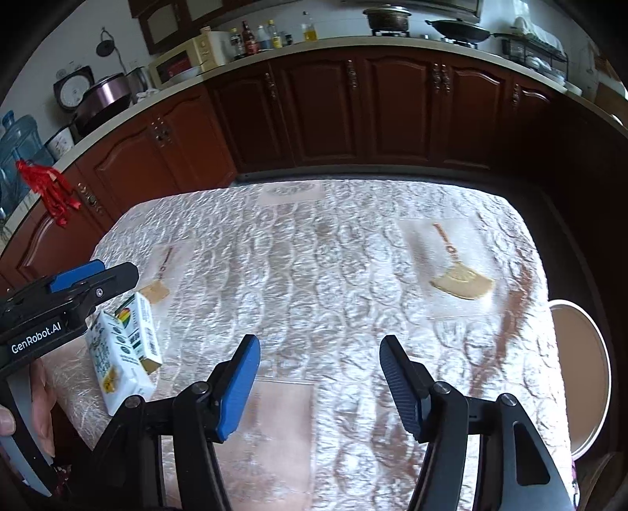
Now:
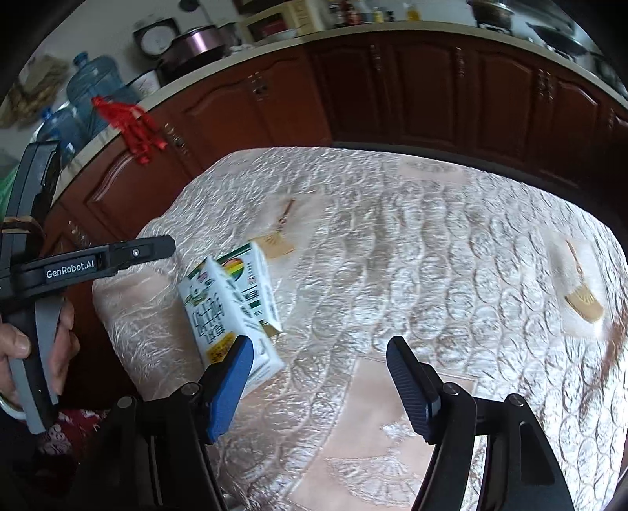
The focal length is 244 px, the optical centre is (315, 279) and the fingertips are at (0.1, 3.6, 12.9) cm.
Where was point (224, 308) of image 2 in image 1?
[109, 349]
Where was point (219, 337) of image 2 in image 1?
[107, 371]
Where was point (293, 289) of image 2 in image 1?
[168, 327]
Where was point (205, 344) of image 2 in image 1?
[101, 377]
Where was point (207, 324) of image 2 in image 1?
[101, 363]
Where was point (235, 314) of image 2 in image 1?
[115, 352]
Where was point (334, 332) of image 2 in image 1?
[196, 358]
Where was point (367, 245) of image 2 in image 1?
[222, 278]
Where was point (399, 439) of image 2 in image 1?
[255, 443]
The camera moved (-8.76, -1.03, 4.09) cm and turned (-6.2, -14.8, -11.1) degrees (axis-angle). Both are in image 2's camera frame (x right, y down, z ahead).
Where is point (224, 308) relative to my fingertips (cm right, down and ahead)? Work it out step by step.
Match in image 1: (109, 349)
Lens distortion: too large to triangulate
Estimated depth ≈ 17.1 cm
Right of the camera ≈ -6.7 cm
Down from the camera ≈ 2.2 cm
Offset = (right, down, depth) − fingertips = (-6.7, 2.2, 17.1) − (0.1, 3.6, 12.9) = (-6.8, -1.4, 4.2) cm
Between the fingers? no
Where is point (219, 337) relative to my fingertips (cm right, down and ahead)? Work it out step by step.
Match in image 1: (107, 371)
Lens distortion: too large to triangulate
Estimated depth ≈ 16.0 cm
Right of the camera ≈ -6.8 cm
Down from the camera ≈ 4.1 cm
Offset = (right, down, depth) − fingertips = (-6.8, 4.1, 16.0) − (0.1, 3.6, 12.9) = (-6.9, 0.5, 3.1) cm
Between the fingers? no
